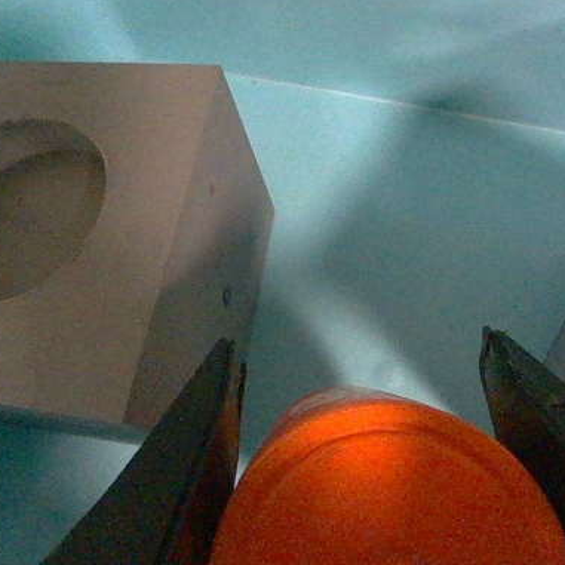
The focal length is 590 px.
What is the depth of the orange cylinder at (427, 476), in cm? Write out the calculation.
Physical size ≈ 3.5 cm
Endpoints: (242, 476), (531, 476)
Size in the image = 531 - 242 = 289 px
Depth = focal length * physical size / size in the image = 590 * 3.5 / 289 = 7.1 cm
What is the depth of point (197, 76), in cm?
15.7
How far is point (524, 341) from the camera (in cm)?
19.6
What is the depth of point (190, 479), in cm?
6.8
